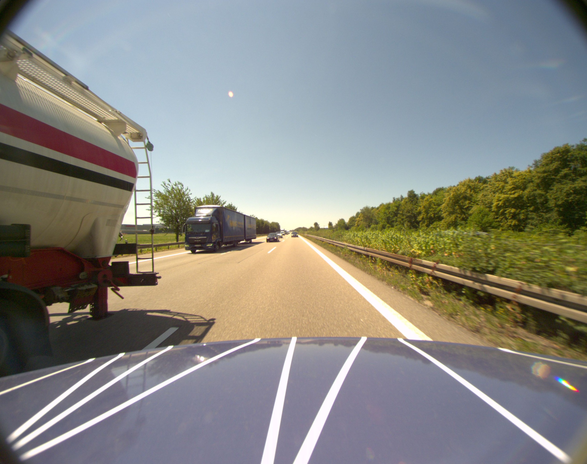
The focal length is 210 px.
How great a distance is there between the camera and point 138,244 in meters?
4.33

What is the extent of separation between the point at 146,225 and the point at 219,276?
4.12 meters

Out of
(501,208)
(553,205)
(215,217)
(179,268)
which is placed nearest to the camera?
(179,268)

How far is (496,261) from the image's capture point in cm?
384

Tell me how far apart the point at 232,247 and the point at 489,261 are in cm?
2228

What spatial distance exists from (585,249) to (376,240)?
5.74m

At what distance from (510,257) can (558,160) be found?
45312 mm

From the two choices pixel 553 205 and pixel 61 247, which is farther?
pixel 553 205

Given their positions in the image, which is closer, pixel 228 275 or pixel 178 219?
pixel 228 275

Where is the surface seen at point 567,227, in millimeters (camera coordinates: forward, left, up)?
(29581, -39211, 1034)

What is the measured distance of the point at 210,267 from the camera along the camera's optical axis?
1009cm

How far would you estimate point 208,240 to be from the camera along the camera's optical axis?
16.5 m

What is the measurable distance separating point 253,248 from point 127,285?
16866 mm

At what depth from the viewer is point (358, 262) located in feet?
32.0

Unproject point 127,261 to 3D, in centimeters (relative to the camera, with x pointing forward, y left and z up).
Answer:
(378, 306, -50)

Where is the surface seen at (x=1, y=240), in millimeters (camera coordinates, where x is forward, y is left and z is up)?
(2180, 3103, -68)

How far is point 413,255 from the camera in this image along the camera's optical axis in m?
5.52

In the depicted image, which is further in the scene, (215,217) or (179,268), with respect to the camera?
(215,217)

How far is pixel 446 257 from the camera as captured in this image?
5.03 meters

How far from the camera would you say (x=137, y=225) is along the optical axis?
4.35 metres

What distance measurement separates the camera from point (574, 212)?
28.8m

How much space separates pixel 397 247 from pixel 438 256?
1696 mm

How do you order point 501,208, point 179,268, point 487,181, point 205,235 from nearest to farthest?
point 179,268, point 205,235, point 501,208, point 487,181
